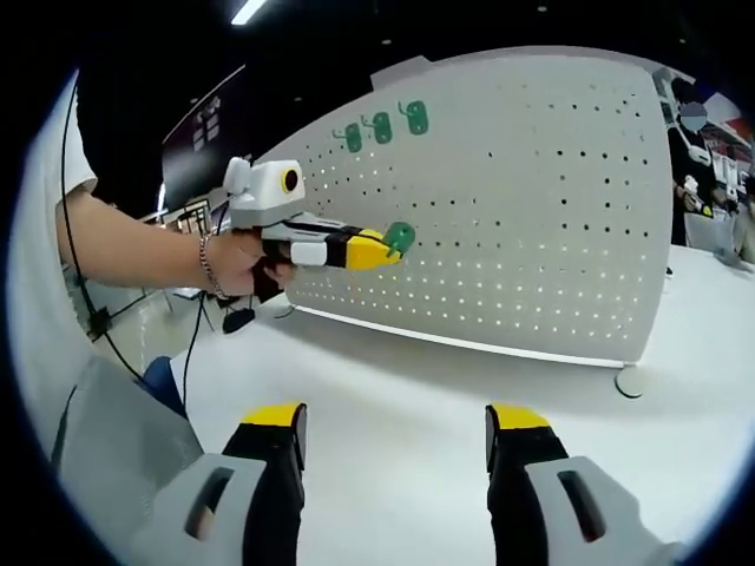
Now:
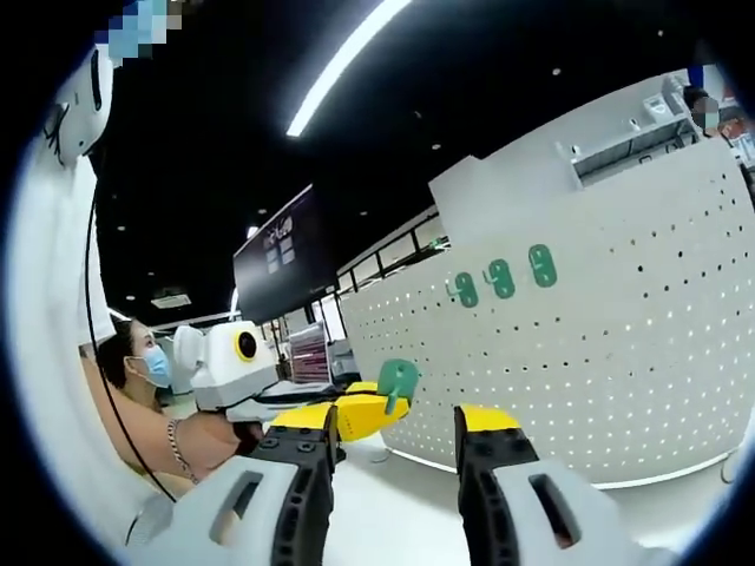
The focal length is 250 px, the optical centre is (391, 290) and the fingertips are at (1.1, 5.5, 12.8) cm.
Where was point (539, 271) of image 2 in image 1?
[414, 122]
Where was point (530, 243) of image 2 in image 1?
[409, 100]
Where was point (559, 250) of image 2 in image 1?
[437, 105]
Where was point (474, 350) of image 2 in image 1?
[359, 190]
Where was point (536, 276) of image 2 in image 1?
[410, 126]
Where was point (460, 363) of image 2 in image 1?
[348, 203]
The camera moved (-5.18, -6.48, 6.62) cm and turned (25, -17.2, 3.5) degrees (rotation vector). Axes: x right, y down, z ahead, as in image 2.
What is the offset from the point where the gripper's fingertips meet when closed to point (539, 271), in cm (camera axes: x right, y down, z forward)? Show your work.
Same point in image 1: (414, 122)
Lens distortion: too large to triangulate
Estimated depth ≈ 22.9 cm
Right of the camera ≈ 15.5 cm
Down from the camera ≈ -1.9 cm
Offset = (right, down, depth) − fingertips = (15.5, -1.9, 22.9) − (1.1, 5.5, 12.8) = (14.4, -7.4, 10.1) cm
Between the fingers? no
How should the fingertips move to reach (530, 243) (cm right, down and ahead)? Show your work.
Same point in image 1: (409, 100)
Lens distortion: too large to triangulate
Estimated depth ≈ 23.2 cm
Right of the camera ≈ 14.6 cm
Down from the camera ≈ -4.9 cm
Offset = (right, down, depth) − fingertips = (14.6, -4.9, 23.2) − (1.1, 5.5, 12.8) = (13.5, -10.4, 10.4) cm
Between the fingers? no
